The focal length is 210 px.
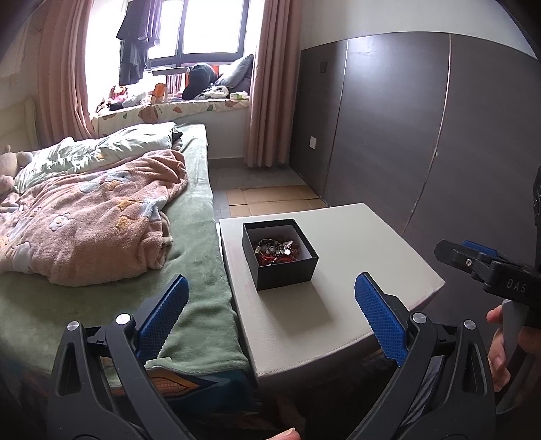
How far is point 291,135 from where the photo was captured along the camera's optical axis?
1.946m

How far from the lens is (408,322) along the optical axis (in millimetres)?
62

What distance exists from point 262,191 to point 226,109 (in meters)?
0.829

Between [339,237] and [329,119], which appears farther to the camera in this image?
[329,119]

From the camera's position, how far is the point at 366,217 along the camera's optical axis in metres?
0.557

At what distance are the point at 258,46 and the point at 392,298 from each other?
6.085 ft

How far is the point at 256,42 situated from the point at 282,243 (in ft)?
5.653

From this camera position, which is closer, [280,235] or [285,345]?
[285,345]

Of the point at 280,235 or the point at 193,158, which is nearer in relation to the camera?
the point at 280,235

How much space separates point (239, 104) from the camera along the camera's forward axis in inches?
65.28

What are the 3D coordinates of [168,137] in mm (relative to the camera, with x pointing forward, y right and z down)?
(834, -474, -366)

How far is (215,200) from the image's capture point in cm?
144.8

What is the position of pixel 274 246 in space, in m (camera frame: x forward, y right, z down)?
(0.393, 0.008, 0.057)

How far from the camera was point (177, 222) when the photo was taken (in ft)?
1.560

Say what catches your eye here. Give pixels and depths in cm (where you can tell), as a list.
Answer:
- pink blanket [91, 220]
- white table [338, 314]: 30.3 cm
- floor [270, 198]: 153.0 cm
- black open box [286, 268]: 32.6 cm
- dark wardrobe wall [422, 135]: 66.0 cm
- bed [200, 304]: 30.2 cm

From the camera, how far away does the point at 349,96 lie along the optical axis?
106.4 cm

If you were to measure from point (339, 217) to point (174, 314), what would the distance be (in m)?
0.521

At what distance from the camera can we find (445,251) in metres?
0.126
